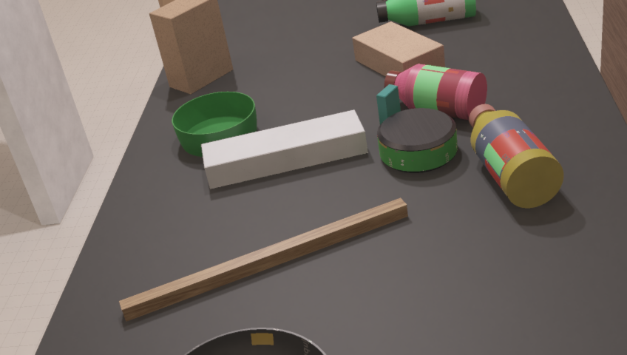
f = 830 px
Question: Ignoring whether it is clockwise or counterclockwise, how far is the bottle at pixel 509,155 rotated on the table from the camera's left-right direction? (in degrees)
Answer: 78

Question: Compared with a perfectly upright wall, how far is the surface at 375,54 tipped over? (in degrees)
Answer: 1

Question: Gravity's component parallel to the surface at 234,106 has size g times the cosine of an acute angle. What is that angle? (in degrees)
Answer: 8

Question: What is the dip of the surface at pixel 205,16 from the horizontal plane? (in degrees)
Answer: 90

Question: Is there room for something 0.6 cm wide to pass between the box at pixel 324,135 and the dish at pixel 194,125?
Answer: yes

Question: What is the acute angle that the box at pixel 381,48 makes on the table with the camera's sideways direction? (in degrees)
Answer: 58

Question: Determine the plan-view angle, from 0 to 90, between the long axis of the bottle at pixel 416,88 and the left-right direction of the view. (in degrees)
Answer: 34

